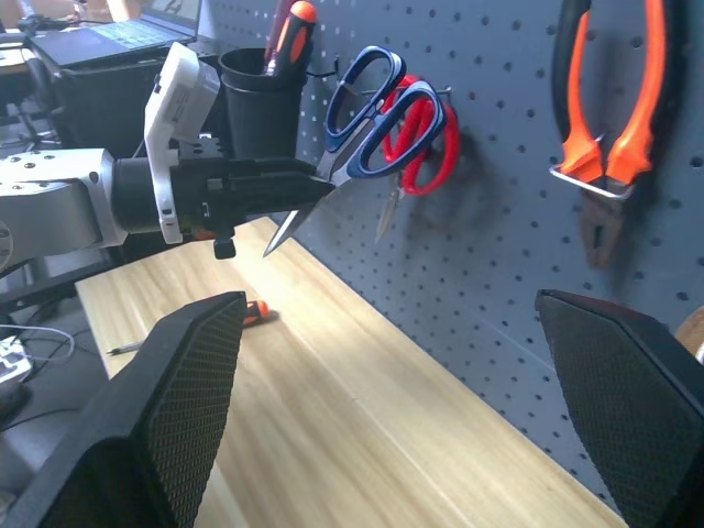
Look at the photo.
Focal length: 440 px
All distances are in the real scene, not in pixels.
1. How far apart, point to point, are the spot at 44,190 and the spot at 377,117? Answer in a sentence.
It comes to 0.204 metres.
2. Where in the image can you see a laptop?
106,33
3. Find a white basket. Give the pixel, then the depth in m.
I can't see the white basket here.
4. i need the depth for the spot at 542,243
Answer in a sentence.
The camera is 0.295 metres from the spot at 542,243.
